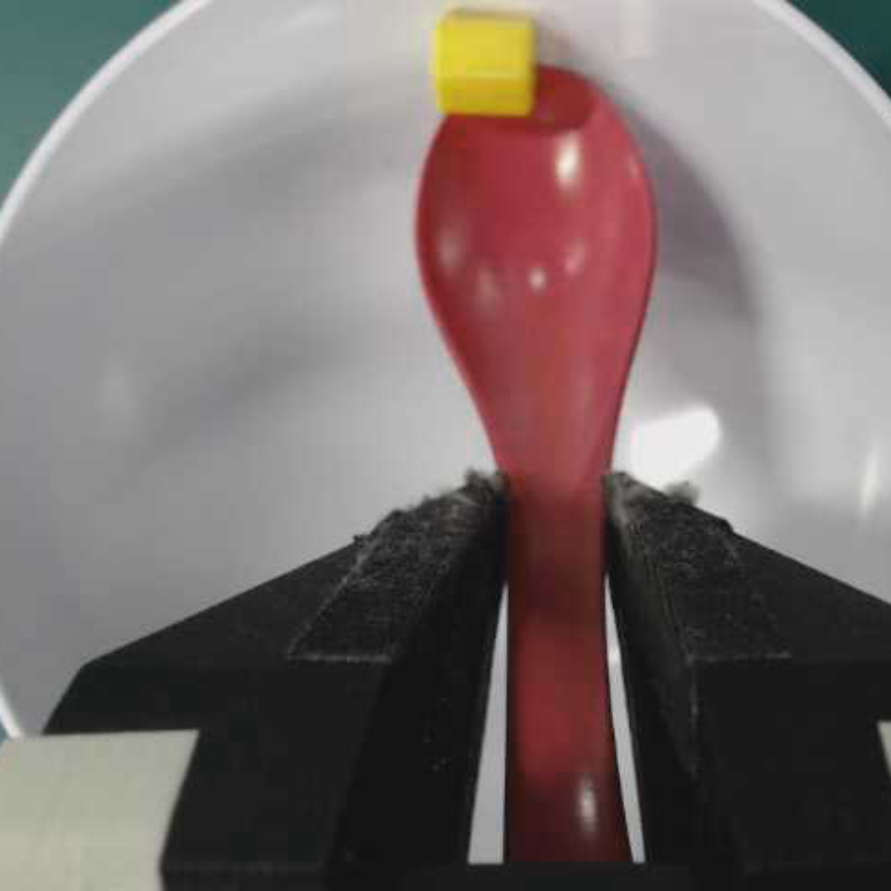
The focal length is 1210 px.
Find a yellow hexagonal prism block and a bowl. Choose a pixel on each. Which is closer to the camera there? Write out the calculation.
Yellow hexagonal prism block: pixel (485, 64), depth ≈ 18.8 cm
Bowl: pixel (214, 374), depth ≈ 21.2 cm
Comparison: 18.8 < 21.2
Closer: yellow hexagonal prism block
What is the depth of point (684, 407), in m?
0.22
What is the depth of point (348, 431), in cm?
23.1
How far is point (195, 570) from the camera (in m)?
0.21
